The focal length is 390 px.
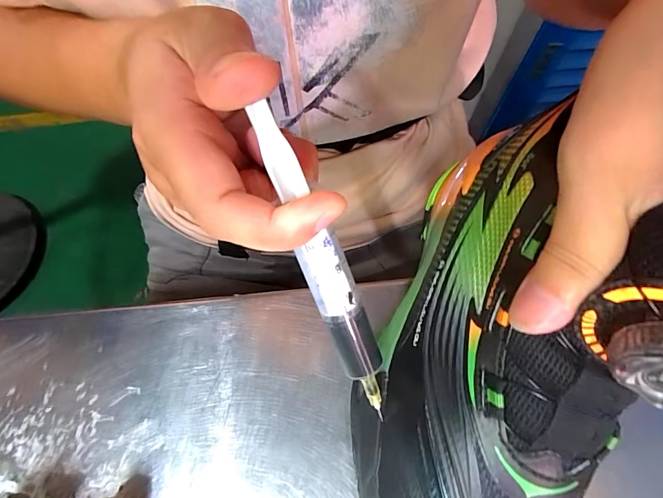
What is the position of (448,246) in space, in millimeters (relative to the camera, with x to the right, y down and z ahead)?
(55, -1, 188)

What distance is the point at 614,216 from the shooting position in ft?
0.35

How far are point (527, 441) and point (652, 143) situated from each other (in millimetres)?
103

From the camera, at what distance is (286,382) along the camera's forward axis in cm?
22.4

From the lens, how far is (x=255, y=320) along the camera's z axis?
239 millimetres

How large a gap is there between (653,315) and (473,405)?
69mm

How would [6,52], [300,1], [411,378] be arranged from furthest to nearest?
[6,52]
[300,1]
[411,378]

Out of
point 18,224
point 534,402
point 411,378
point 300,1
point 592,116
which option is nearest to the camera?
point 592,116

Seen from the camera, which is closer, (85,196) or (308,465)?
(308,465)

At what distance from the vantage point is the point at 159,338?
229 mm

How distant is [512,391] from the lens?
142 mm

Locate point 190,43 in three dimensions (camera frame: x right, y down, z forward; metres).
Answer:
(-0.048, -0.070, 0.132)

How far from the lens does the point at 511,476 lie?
0.470 feet

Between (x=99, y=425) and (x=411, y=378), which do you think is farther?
(x=99, y=425)

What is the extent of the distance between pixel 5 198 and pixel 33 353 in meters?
1.28

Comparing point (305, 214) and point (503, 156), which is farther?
point (503, 156)

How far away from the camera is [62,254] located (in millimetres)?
1050

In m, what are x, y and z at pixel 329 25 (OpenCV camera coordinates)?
(-0.001, -0.112, 0.196)

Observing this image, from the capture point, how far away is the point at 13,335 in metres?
0.23

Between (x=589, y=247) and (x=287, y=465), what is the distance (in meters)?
0.17

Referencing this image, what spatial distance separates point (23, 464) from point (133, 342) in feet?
0.26

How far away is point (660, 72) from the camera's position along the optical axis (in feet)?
0.31

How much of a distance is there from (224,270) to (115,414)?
22.4 centimetres
